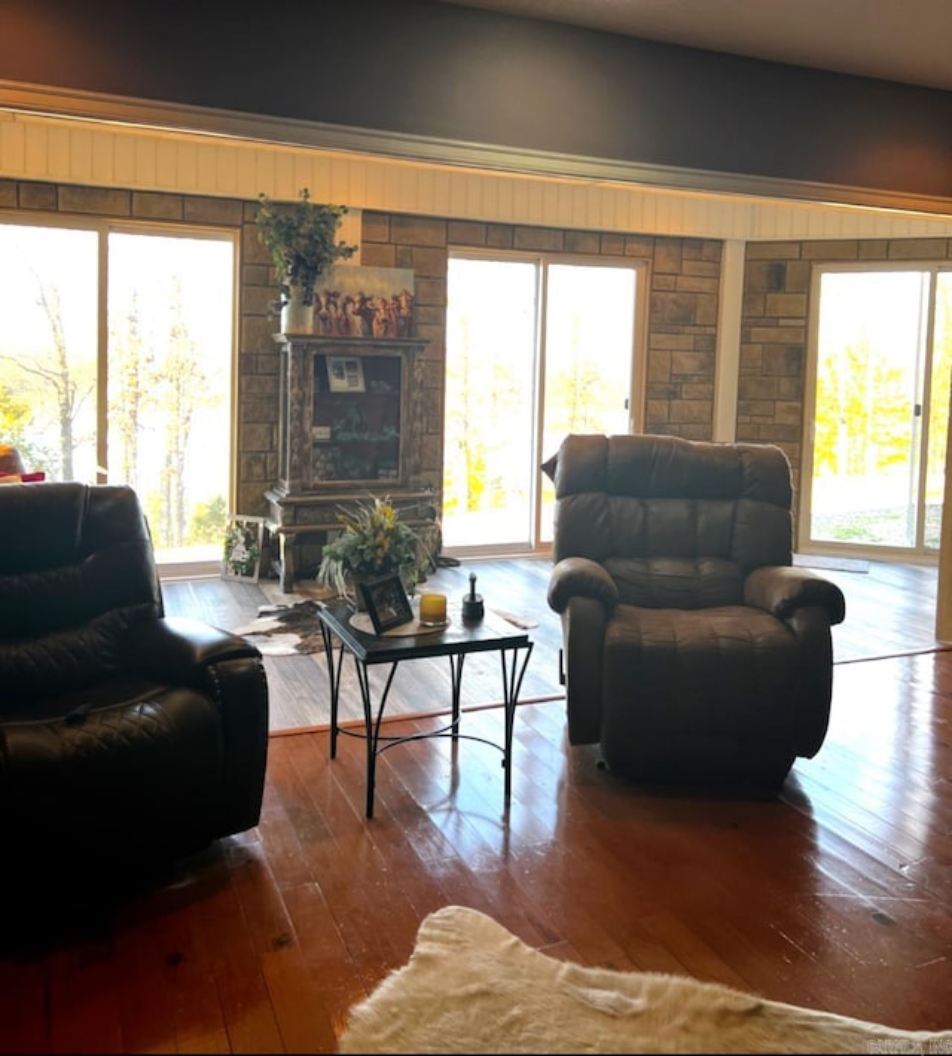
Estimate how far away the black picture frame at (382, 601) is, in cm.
303.7
